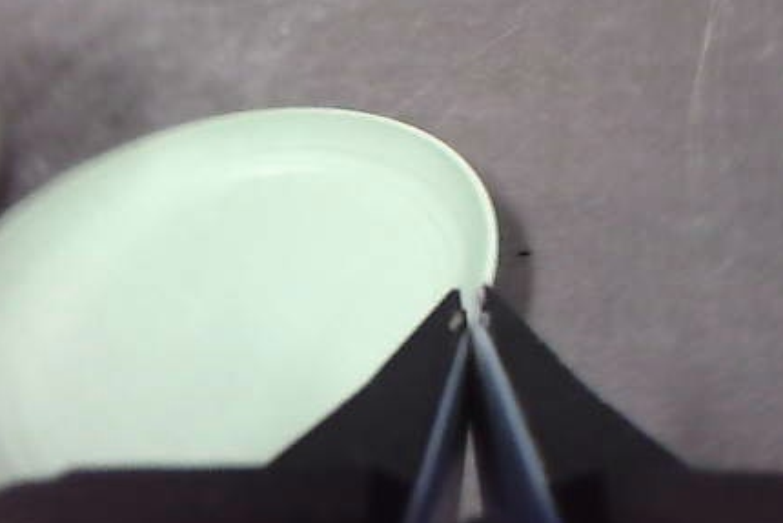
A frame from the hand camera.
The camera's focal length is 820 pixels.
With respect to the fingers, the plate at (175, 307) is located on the left.
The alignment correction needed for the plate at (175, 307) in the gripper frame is 11 cm to the left and 9 cm down.
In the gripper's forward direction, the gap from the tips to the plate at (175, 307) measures 15 cm.
